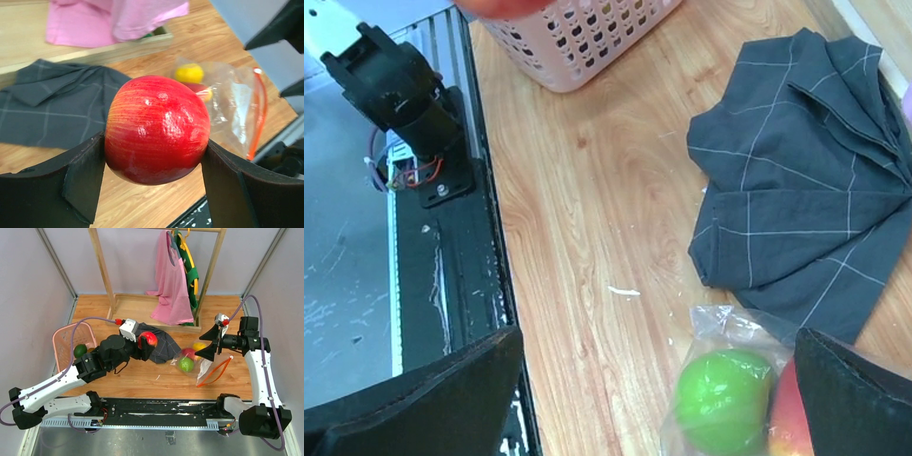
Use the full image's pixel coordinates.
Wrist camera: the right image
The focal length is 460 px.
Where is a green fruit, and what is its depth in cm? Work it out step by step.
Pixel: (722, 401)
Endpoints: (673, 395), (768, 408)
Size in pixels = √((768 − 673)² + (408 − 395)²) = 96 px
Physical size ≈ 6.7 cm
Distance = focal length × physical size ÷ size in pixels = 460 × 6.7 ÷ 96 = 32.1 cm
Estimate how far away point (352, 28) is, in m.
0.451
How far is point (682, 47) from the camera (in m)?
0.577
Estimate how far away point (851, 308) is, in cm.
38.2
